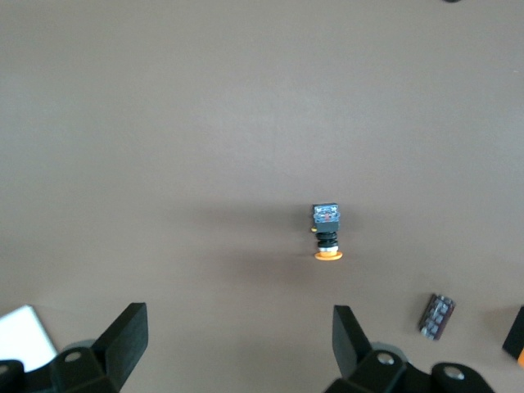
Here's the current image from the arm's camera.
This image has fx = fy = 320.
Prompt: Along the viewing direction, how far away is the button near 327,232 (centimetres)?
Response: approx. 45.4 centimetres

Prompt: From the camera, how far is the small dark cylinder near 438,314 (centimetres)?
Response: approx. 45.5 centimetres

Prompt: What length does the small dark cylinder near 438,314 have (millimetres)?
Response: approx. 65 millimetres

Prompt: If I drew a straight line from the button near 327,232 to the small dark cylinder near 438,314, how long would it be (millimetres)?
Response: approx. 201 millimetres

